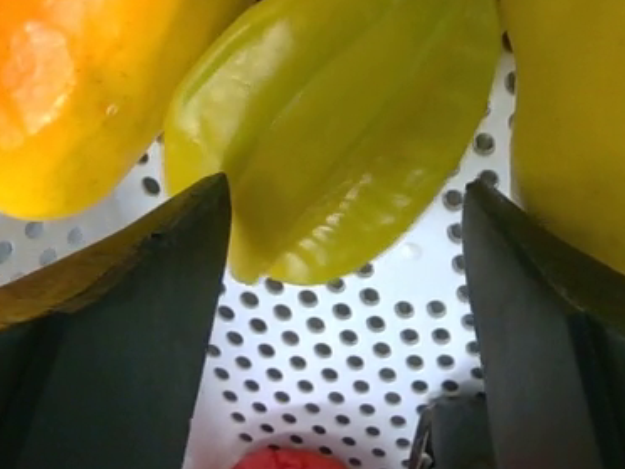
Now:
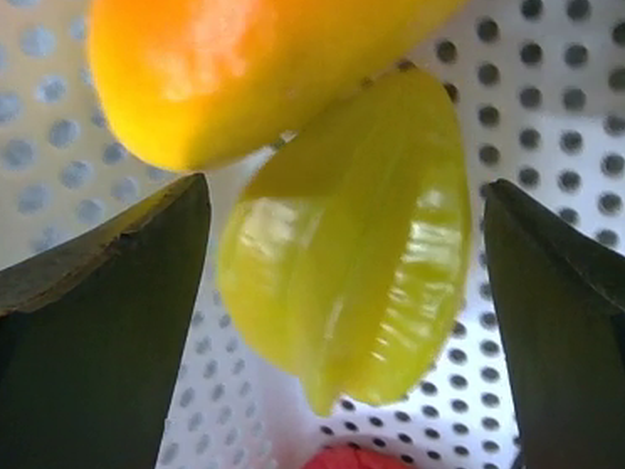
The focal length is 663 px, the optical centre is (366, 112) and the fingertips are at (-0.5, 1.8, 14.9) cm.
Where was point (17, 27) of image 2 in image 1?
out of view
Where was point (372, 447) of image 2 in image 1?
[290, 445]
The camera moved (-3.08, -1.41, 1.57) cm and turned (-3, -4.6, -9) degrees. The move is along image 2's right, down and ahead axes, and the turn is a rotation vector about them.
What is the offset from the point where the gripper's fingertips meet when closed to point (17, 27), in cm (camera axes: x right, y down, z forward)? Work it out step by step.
Match in image 1: out of view, so can't triangulate
Depth ~ 13.8 cm
Right of the camera = (x - centre x) * depth / focal length = (17 - 366) * 13.8 / 663 = -7.3 cm
Down from the camera = (y - centre y) * depth / focal length = (27 - 112) * 13.8 / 663 = -1.8 cm
Offset = (right, down, depth) - fingertips = (-7.3, -1.8, 13.8) - (-0.5, 1.8, 14.9) = (-6.8, -3.6, -1.1) cm
Would closing now pinch that exact spot? no
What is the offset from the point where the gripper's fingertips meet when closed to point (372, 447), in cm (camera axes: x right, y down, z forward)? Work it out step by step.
Match in image 1: (290, 445)
Lens distortion: small
Corrected for the turn = (290, 445) rotated by (3, 4.6, 9) degrees = (298, 389)
Disparity in x = 298 - 372 = -74 px
Pixels from centre = 298 - 366 = -68 px
Depth = (focal length * move right - pixels from centre * move ahead) / disparity = (663 * (-3.08) - (-68) * 1.57) / (-74) = (-2042.04 - (-106.76)) / (-74) = -1935.28 / (-74) = 26.2 cm
Right of the camera = (x - centre x) * depth / focal length = (372 - 366) * 26.2 / 663 = 0.2 cm
Down from the camera = (y - centre y) * depth / focal length = (447 - 112) * 26.2 / 663 = 13.2 cm
Offset = (right, down, depth) - fingertips = (0.2, 13.2, 26.2) - (-0.5, 1.8, 14.9) = (0.7, 11.4, 11.3) cm
Would closing now pinch that exact spot? no
